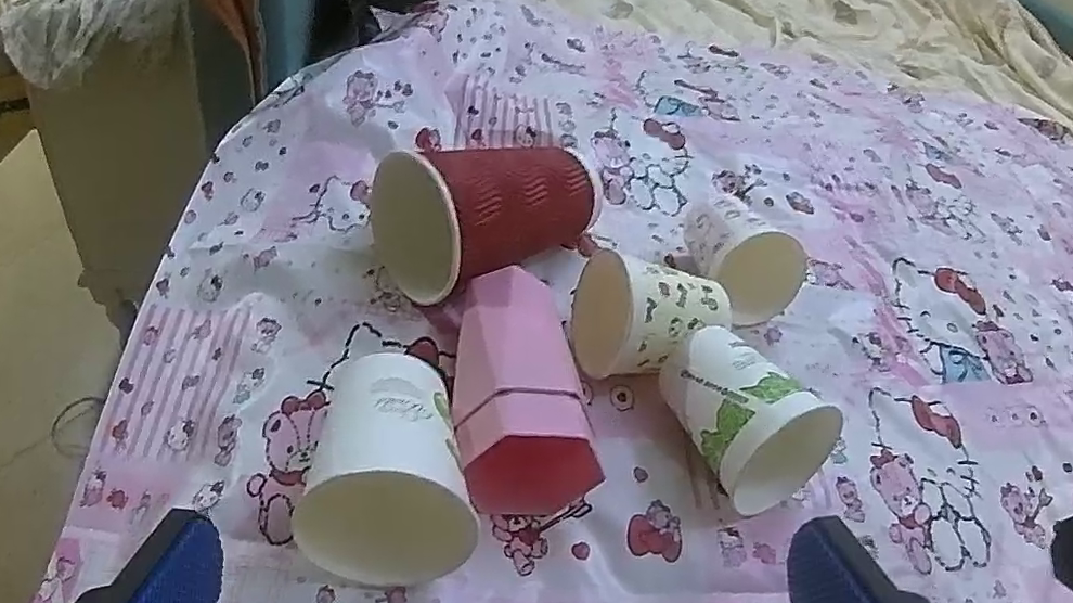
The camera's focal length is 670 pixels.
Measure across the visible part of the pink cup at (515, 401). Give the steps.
True size ≈ 12.8 cm
Edges: (485, 274), (543, 514)
Size in pixels = sqrt((543 - 485)^2 + (514 - 274)^2) = 247 px
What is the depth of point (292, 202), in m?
0.43
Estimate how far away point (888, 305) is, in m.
0.45
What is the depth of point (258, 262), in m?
0.39
